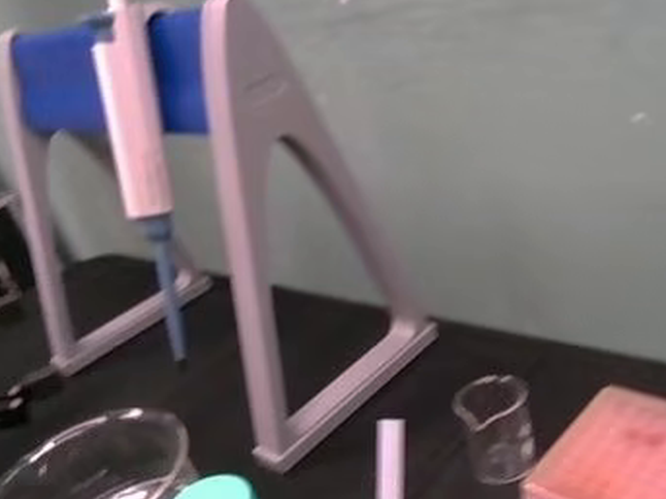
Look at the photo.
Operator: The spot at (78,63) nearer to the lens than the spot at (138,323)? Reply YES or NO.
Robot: YES
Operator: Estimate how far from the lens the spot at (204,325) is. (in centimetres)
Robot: 68.6 centimetres
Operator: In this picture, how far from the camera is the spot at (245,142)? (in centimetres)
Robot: 42.9 centimetres
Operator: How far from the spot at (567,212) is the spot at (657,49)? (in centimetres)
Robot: 19.1 centimetres
